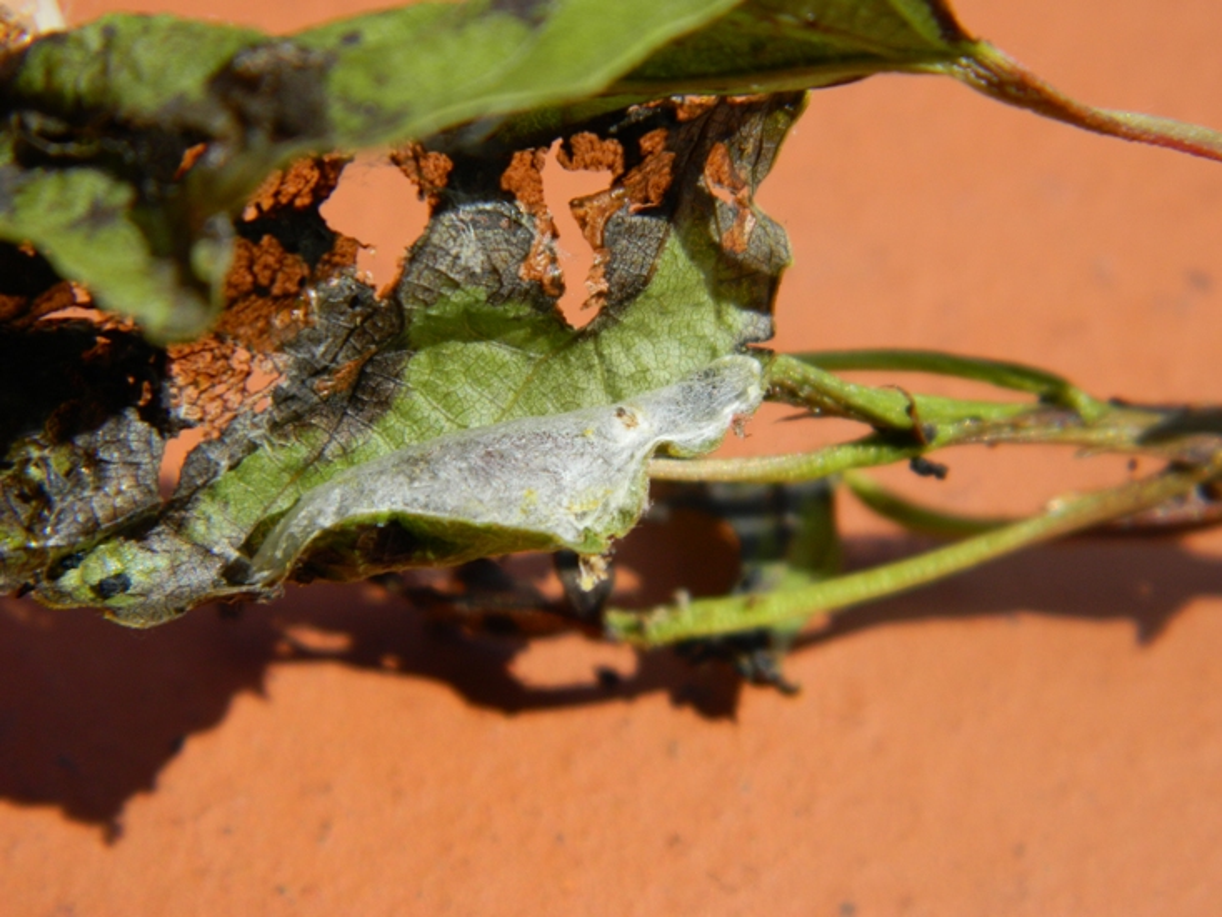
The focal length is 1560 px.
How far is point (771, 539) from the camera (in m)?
0.086
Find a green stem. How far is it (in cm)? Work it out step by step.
Location: (899, 572)
Edge pixels: (614, 637), (1214, 472)
Size in pixels = sqrt((1214 - 614)^2 + (637 - 472)^2) = 622 px
Physical size: about 3.0 cm
Distance = focal length * physical size / size in pixels = 1560 * 3.0 / 622 = 7.5 cm
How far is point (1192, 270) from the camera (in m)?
0.100
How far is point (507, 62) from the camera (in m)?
0.049
